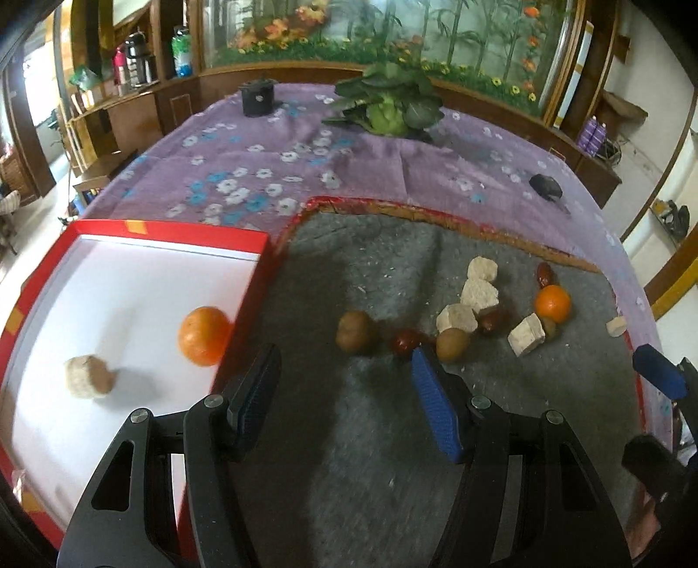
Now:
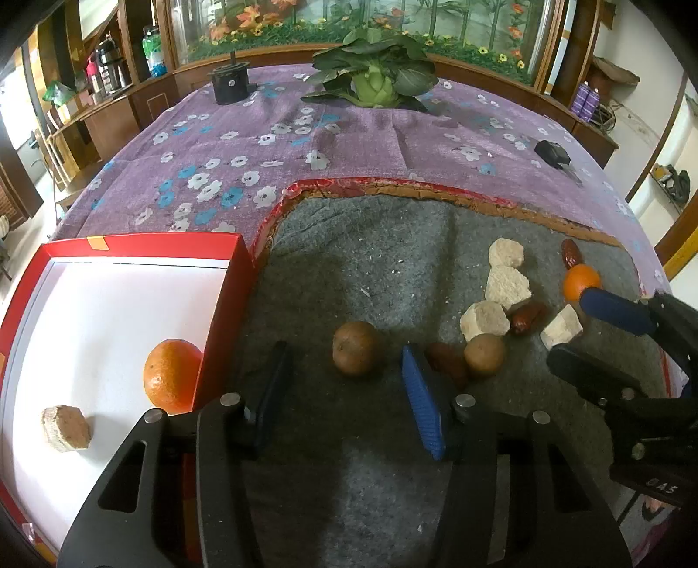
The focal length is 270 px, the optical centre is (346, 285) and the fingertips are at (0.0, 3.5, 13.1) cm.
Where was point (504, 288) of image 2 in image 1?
[475, 295]
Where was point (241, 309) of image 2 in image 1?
[262, 293]
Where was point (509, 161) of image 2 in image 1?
[499, 192]
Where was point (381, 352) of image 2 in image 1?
[371, 335]
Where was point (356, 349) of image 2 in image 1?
[353, 332]
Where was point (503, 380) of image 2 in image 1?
[470, 369]
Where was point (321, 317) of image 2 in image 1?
[326, 305]
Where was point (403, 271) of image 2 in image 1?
[393, 276]
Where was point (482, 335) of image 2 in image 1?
[452, 329]
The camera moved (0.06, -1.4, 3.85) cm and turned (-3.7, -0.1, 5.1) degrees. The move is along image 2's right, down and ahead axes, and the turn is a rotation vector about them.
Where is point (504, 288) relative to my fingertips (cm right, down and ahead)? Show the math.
In image 1: (475, 295)
Lens distortion: too large to triangulate
Estimated depth ≈ 13.5 cm
Right of the camera ≈ 9.0 cm
Down from the camera ≈ 0.2 cm
Offset = (right, down, depth) - fingertips = (9.0, 0.2, 13.5) - (0.0, 3.5, 13.1) = (9.0, -3.3, 0.4) cm
Would the fingertips close on that exact spot? no
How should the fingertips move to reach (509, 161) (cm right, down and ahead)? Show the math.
In image 1: (499, 192)
Lens distortion: too large to triangulate
Estimated depth ≈ 23.0 cm
Right of the camera ≈ 17.8 cm
Down from the camera ≈ -13.5 cm
Offset = (right, down, depth) - fingertips = (17.8, -13.5, 23.0) - (0.0, 3.5, 13.1) = (17.8, -17.0, 9.9) cm
Would the fingertips close on that exact spot? no
